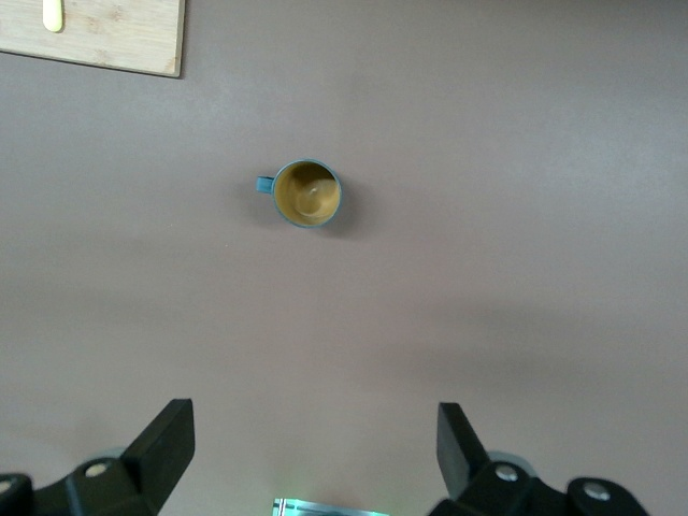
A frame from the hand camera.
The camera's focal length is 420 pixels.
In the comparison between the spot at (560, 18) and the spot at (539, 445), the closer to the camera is the spot at (560, 18).
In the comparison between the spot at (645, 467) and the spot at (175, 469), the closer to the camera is the spot at (175, 469).
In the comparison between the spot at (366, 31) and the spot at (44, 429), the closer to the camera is the spot at (366, 31).
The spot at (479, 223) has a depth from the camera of 591 millimetres.
